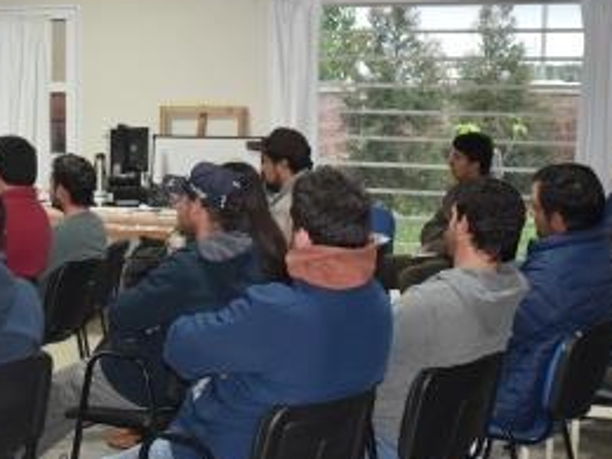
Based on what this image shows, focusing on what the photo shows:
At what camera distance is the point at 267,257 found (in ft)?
12.6

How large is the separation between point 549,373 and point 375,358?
1.09 meters

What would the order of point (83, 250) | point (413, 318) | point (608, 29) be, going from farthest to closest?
point (608, 29)
point (83, 250)
point (413, 318)

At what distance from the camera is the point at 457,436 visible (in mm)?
3516

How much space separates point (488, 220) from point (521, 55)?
420cm

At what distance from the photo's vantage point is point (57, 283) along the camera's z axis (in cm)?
503

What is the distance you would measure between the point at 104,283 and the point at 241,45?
123 inches

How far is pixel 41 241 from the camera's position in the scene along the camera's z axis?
16.5ft

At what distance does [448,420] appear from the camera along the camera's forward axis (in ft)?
11.2

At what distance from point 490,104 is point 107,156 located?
2195 millimetres

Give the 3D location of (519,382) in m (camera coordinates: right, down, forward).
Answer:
(0.57, 0.41, 4.07)

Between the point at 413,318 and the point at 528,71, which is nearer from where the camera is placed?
the point at 413,318

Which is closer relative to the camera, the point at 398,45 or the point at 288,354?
the point at 288,354

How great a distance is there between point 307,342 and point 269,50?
5.38 metres

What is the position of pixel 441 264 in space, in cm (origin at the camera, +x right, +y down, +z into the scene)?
(52, 14, 575)

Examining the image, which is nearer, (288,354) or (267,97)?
(288,354)

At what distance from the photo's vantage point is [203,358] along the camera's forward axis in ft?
9.78

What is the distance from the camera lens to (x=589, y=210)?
431cm

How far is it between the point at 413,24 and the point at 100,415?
4.37 metres

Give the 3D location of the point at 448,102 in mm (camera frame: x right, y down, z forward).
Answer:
(749, -676, 7923)

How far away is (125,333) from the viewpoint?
4.02 m

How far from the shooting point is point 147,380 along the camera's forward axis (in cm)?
399

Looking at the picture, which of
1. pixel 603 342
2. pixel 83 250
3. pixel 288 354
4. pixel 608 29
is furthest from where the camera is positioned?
pixel 608 29
